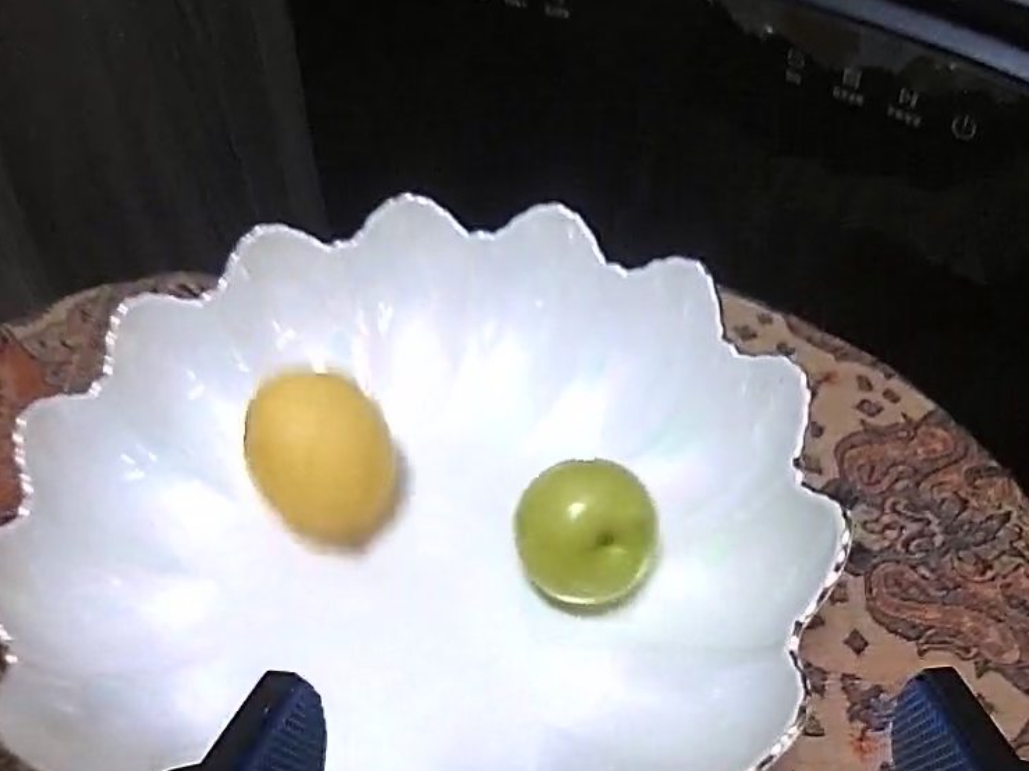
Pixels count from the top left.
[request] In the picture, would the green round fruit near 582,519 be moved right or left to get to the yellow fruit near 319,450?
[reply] Left
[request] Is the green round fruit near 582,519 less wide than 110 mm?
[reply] Yep
